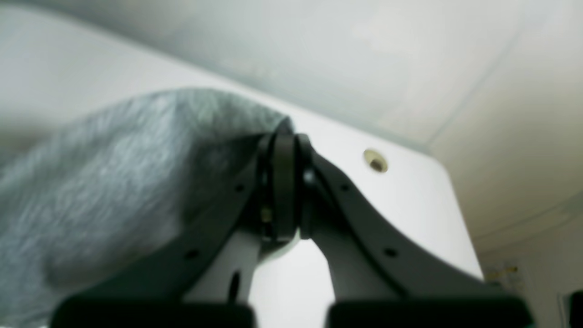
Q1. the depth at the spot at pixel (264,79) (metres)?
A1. I'd estimate 0.596 m.

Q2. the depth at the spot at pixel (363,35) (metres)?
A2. I'd estimate 0.509 m.

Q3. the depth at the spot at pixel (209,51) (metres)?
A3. I'd estimate 0.559 m.

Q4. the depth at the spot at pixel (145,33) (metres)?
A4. I'd estimate 0.543 m.

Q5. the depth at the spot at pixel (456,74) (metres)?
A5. I'd estimate 0.547 m.

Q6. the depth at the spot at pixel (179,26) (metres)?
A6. I'd estimate 0.527 m.

